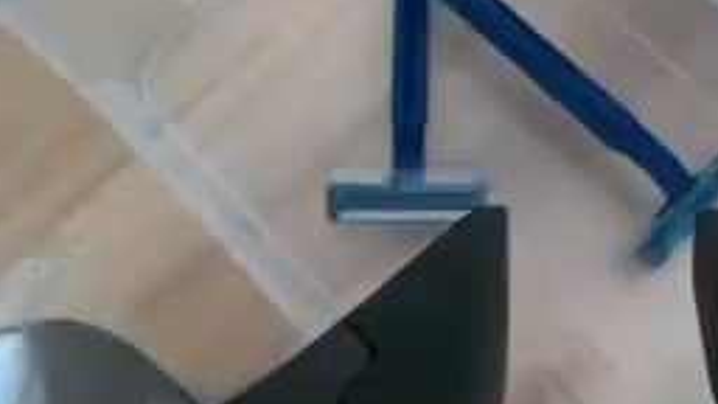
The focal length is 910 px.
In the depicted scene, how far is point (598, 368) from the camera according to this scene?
238 mm

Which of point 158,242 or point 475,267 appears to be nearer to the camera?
point 475,267

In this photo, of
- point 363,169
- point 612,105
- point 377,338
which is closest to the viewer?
point 377,338

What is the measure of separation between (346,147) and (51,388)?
0.352 feet

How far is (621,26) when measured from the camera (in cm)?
26.2

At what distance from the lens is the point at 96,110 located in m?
0.272

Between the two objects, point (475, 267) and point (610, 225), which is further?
point (610, 225)

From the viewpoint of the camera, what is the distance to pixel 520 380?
23.9 cm

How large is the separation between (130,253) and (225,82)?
0.176ft

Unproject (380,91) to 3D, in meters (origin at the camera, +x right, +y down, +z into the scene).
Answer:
(0.007, -0.032, 0.264)

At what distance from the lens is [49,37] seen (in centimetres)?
28.0

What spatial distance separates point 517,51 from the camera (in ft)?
0.796

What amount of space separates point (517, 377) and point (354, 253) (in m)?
0.054

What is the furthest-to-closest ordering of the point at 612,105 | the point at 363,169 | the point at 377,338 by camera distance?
the point at 363,169 > the point at 612,105 > the point at 377,338

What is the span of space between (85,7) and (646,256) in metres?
0.178

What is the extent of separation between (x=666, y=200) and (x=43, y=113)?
0.579 feet

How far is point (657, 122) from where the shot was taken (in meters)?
0.253

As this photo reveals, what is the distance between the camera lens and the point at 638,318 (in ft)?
0.786

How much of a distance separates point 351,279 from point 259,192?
3.6 centimetres

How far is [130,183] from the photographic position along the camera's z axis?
0.870ft

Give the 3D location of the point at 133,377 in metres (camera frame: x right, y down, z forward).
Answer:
(-0.042, 0.033, 0.190)

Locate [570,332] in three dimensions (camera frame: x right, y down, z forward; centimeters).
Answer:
(5.7, 3.5, 24.1)

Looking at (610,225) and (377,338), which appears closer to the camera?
(377,338)
